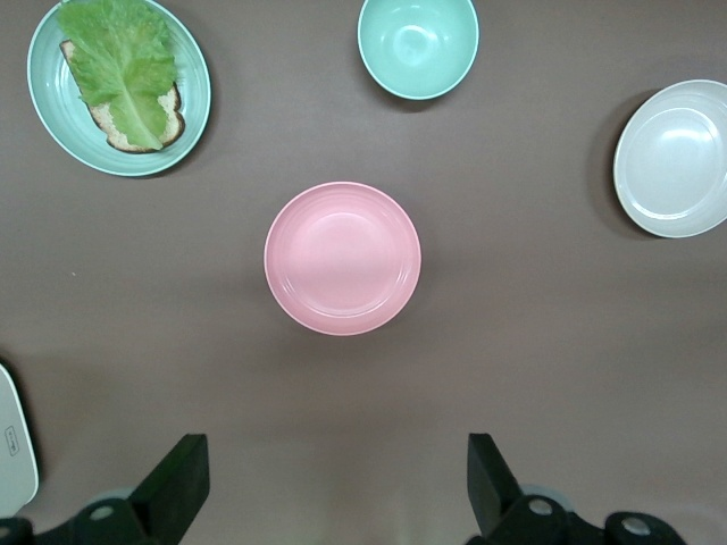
Operator: Measure the gap from the fingertips to the pink plate @ (342, 246).
(A) 16.7 in
(B) 37.8 in
(C) 25.1 in
Robot: (A) 16.7 in
